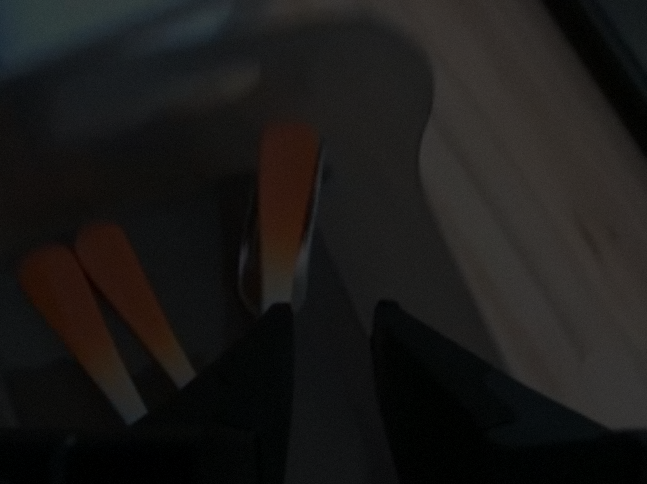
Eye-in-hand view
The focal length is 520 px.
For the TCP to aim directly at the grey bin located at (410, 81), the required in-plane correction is 0.049 m right and 0.037 m up.
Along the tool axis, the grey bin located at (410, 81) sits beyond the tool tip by 0.166 m.
